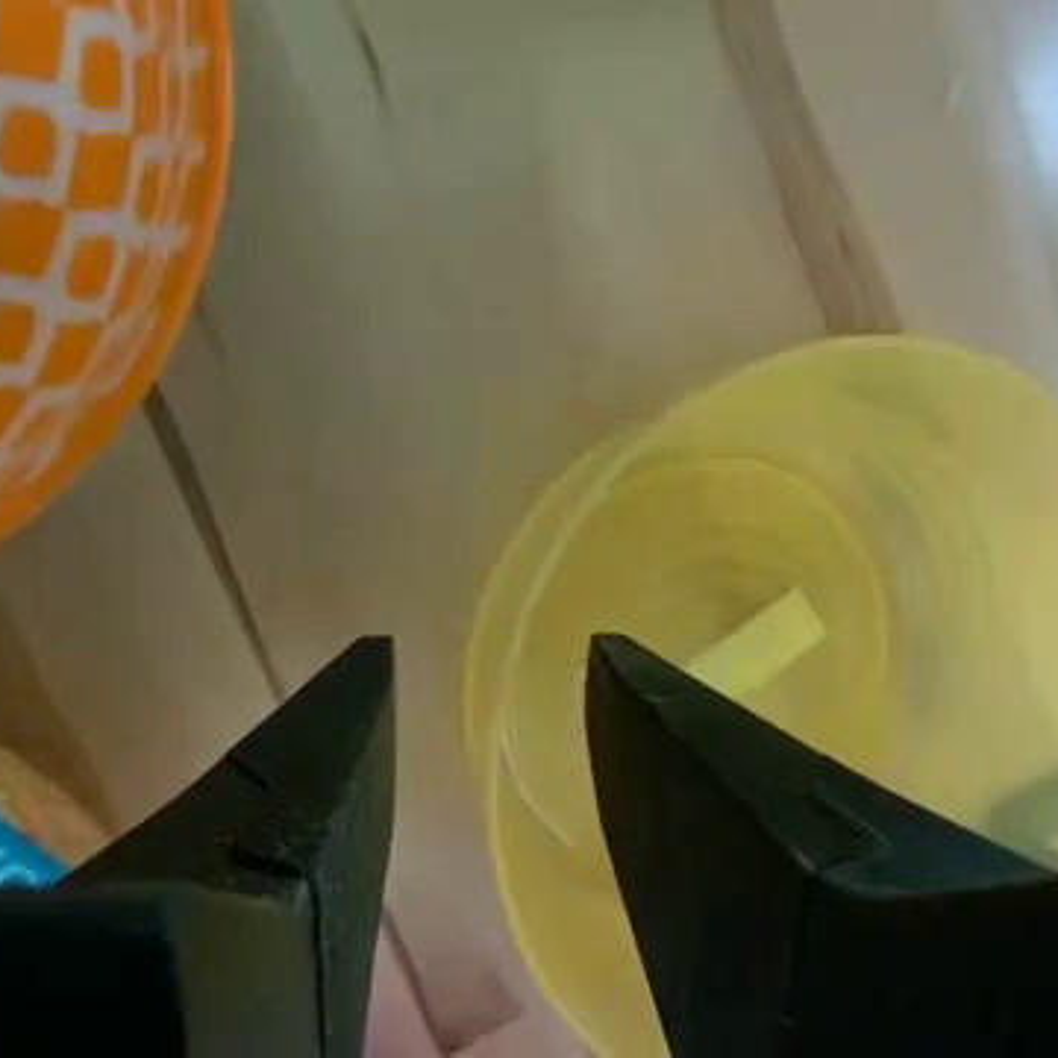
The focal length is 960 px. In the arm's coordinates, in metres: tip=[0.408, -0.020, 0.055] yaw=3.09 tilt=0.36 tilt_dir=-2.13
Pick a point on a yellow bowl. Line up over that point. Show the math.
Yellow bowl: pixel (868, 677)
Going straight down, the gripper lands at: (428, 623)
Offset right in the image ≈ 0.092 m
Offset up in the image ≈ -0.015 m
Image right, in the arm's axes = (cos(yaw), sin(yaw)) = (cos(3.09), sin(3.09)) = (-0.999, 0.052)
Image up, in the arm's axes = (-sin(yaw), cos(yaw)) = (-0.052, -0.999)
Move = offset right × image right + offset up × image up = 0.092 × (-0.999, 0.052) + (-0.015) × (-0.052, -0.999) = (-0.091, 0.020) m
Goal = tip + move = (0.408, -0.020) + (-0.091, 0.020) = (0.317, 0.000) m
Distance to move = √((-0.091)² + 0.020²) = 0.093 m
Lined up already (within 0.02 m)? 0.093 ≥ 0.02, so no
